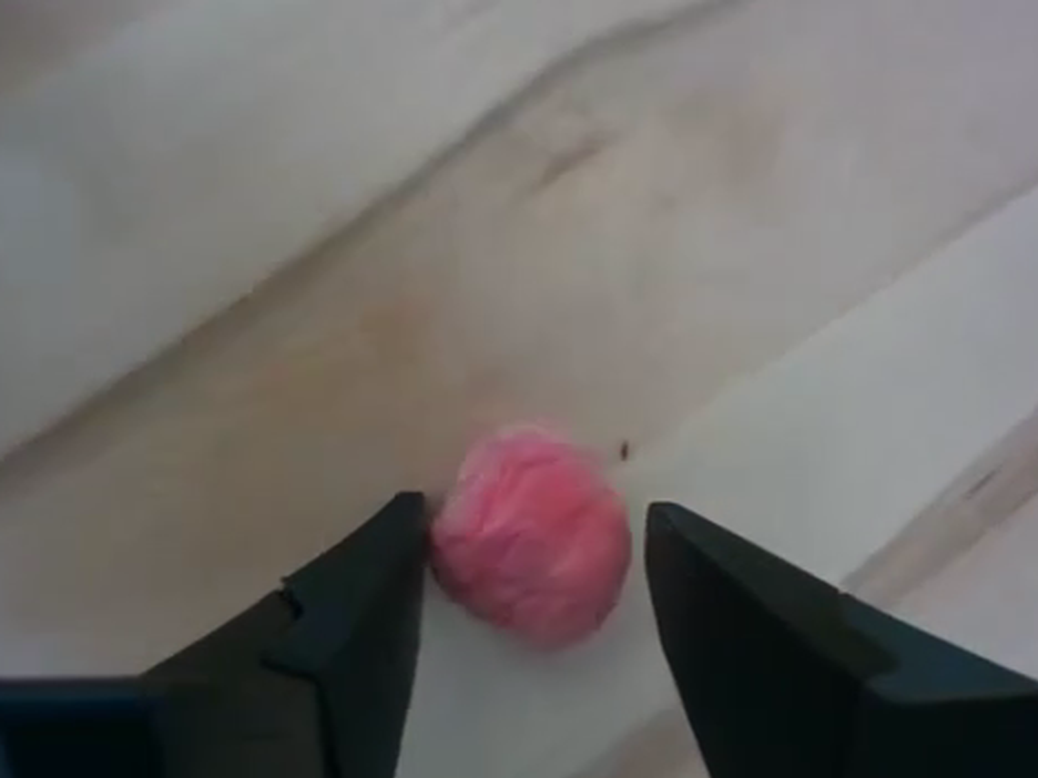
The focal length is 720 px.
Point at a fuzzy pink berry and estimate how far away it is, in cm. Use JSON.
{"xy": [531, 535], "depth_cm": 8.9}
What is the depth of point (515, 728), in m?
0.112
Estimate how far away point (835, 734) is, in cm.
6.1
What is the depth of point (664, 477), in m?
0.109
